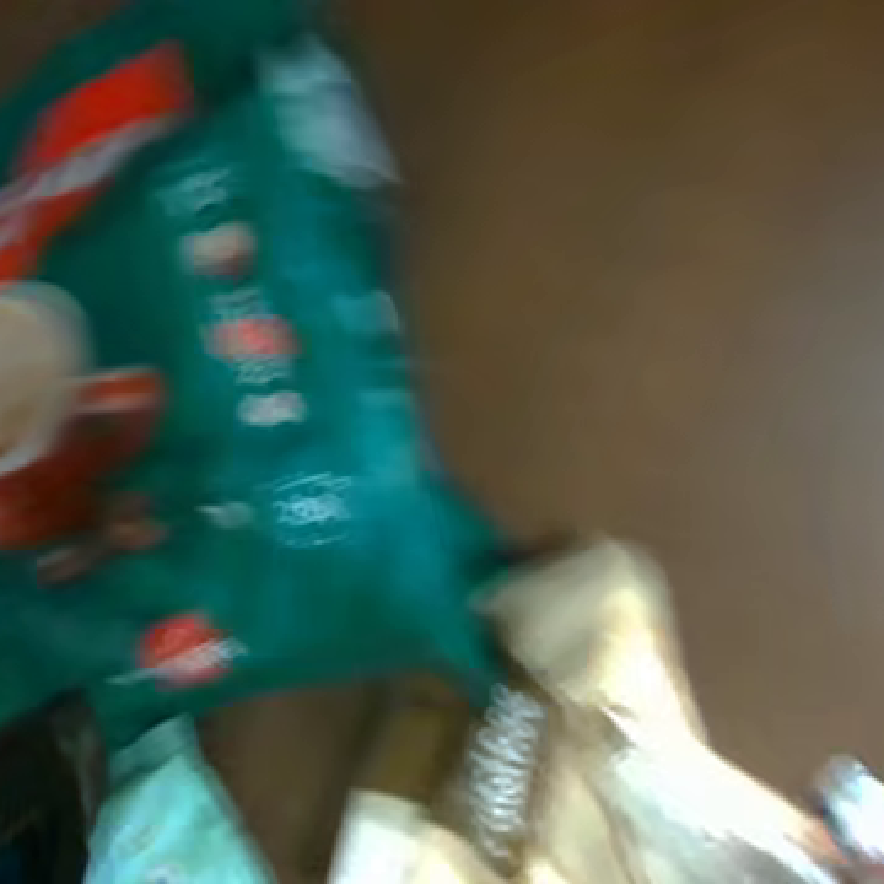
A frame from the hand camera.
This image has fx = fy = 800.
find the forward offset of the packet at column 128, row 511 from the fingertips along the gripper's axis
It's 10.6 cm.
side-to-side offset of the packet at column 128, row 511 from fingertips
Roughly 9.7 cm left for the packet at column 128, row 511.
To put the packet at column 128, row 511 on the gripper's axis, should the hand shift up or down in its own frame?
Move down.
